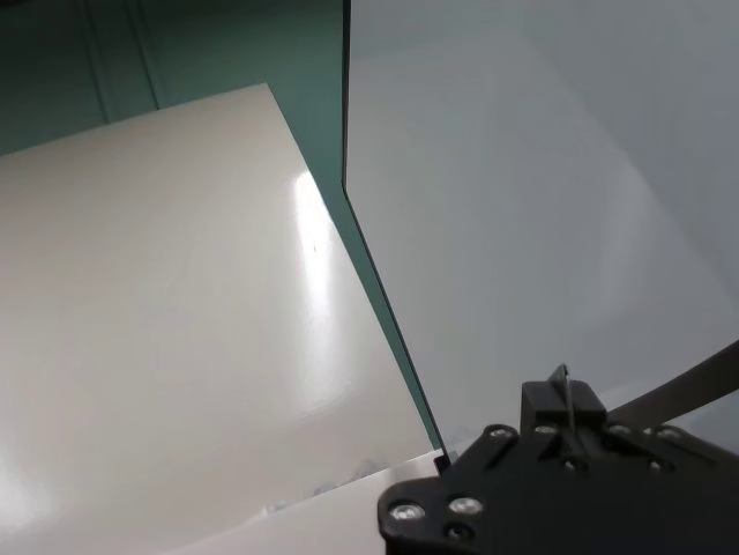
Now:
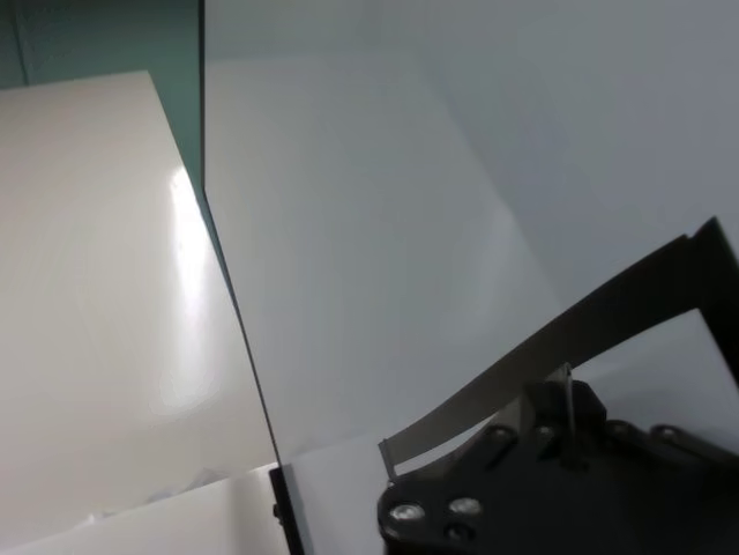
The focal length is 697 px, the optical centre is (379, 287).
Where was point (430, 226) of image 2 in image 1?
[671, 184]
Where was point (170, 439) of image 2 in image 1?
[326, 434]
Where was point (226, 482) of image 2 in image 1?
[388, 472]
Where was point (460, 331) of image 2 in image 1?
[716, 291]
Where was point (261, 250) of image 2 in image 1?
[421, 239]
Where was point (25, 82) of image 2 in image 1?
[156, 107]
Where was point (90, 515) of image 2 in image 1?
[262, 508]
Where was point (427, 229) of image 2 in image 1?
[668, 188]
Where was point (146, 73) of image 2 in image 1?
[265, 85]
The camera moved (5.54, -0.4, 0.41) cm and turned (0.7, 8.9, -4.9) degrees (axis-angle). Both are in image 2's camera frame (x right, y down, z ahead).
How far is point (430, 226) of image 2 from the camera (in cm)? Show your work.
Match in image 1: (671, 184)
Lens distortion: small
Corrected for the turn = (671, 184) rotated by (-0.7, -8.9, 4.9) degrees = (557, 217)
Shift in x = 557 - 430 = 127 px
Pixels from centre = 557 - 379 = 178 px
Depth = (focal length · move right - pixels from centre · move ahead) / shift = (697 · 5.54 - 178 · 0.41) / 127 = (3861.38 - 72.98) / 127 = 3788.4 / 127 = 29.8 cm
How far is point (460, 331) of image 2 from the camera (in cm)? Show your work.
Match in image 1: (716, 291)
Lens distortion: small
Corrected for the turn = (716, 291) rotated by (-0.7, -8.9, 4.9) degrees = (589, 322)
Shift in x = 589 - 460 = 129 px
Pixels from centre = 589 - 379 = 210 px
Depth = (focal length · move right - pixels from centre · move ahead) / shift = (697 · 5.54 - 210 · 0.41) / 129 = (3861.38 - 86.1) / 129 = 3775.28 / 129 = 29.3 cm
